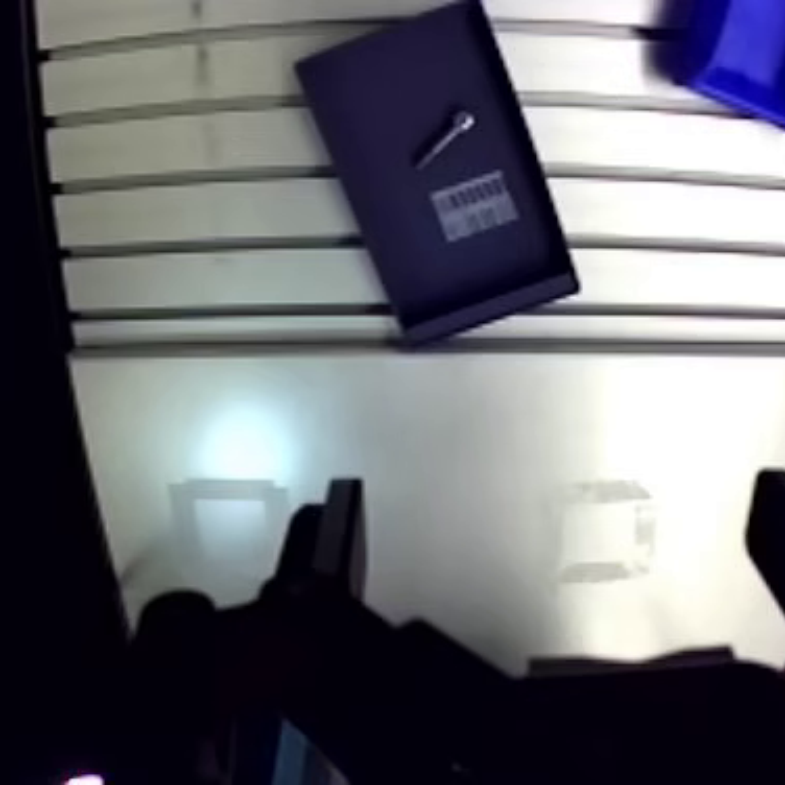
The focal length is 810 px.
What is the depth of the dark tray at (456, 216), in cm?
54.0
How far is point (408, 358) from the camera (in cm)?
57.2
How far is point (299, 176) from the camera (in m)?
0.53
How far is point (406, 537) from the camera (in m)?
0.64
